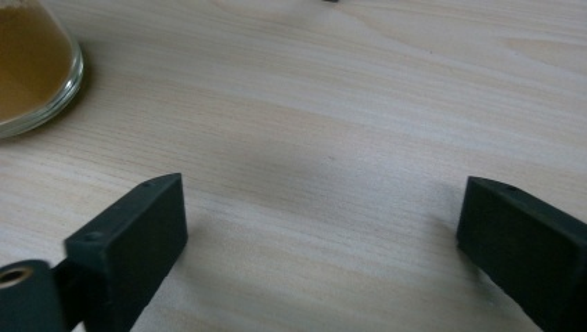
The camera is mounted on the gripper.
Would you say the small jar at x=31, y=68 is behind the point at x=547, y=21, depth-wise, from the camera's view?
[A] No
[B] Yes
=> A
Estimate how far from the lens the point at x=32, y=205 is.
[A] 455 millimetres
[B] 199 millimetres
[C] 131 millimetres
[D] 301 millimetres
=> C
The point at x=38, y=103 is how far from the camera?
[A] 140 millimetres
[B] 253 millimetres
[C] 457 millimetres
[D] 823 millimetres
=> A
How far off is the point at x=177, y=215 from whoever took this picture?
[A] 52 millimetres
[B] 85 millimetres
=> B
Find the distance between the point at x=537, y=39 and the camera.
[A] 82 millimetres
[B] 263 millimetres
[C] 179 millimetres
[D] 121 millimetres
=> C
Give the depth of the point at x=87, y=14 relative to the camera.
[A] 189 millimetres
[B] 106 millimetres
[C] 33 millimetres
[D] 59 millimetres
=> A
